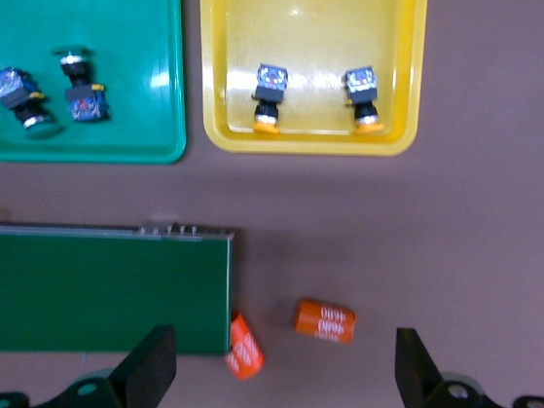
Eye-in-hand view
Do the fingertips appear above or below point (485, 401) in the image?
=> Above
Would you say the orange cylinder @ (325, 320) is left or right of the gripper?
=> Right
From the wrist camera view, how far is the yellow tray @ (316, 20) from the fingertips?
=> 0.42 m
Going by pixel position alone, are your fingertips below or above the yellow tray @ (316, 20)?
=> Below
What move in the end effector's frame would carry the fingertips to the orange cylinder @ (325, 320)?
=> Right: 0.03 m, down: 0.14 m, forward: 0.33 m
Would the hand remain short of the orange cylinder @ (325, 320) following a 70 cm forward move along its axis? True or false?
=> False
